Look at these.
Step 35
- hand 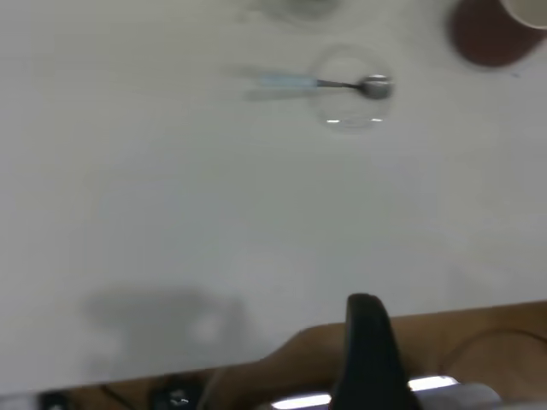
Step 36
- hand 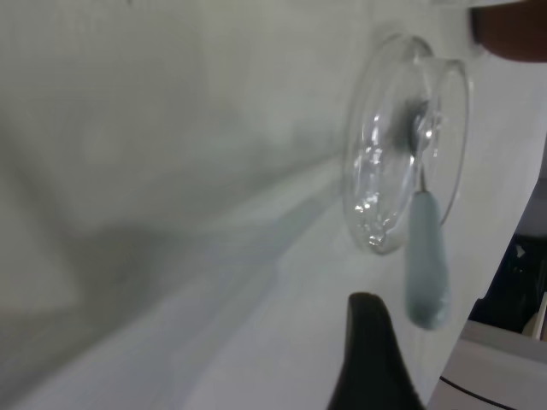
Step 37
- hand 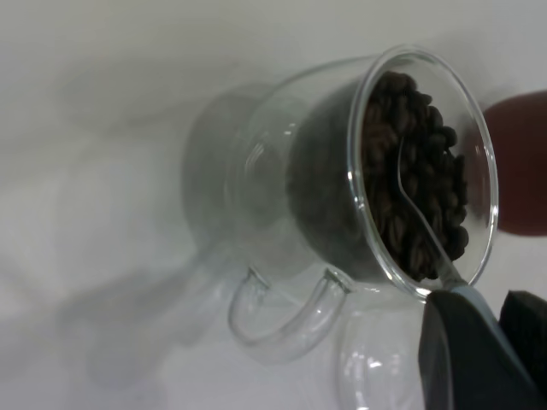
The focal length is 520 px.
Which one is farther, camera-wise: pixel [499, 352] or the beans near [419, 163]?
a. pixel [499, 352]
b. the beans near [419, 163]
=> b. the beans near [419, 163]
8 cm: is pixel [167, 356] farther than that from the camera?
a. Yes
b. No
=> a. Yes
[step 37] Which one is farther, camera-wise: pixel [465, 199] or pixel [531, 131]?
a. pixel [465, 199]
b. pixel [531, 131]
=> b. pixel [531, 131]
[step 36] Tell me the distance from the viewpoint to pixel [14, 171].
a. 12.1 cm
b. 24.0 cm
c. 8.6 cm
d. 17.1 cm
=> c. 8.6 cm
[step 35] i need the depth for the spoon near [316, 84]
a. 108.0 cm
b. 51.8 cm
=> b. 51.8 cm
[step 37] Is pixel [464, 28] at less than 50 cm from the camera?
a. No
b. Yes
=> b. Yes
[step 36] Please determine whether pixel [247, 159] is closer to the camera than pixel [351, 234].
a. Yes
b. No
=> a. Yes
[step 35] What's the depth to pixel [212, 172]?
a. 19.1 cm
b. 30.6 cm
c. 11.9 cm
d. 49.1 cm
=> d. 49.1 cm
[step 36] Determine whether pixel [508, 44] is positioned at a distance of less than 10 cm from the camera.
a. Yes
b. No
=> b. No
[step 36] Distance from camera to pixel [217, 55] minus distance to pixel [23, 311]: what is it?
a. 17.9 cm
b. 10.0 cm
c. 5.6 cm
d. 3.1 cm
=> d. 3.1 cm
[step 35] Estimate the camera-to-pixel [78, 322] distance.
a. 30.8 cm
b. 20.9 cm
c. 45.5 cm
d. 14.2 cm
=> c. 45.5 cm
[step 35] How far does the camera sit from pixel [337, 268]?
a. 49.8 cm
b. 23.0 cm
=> a. 49.8 cm
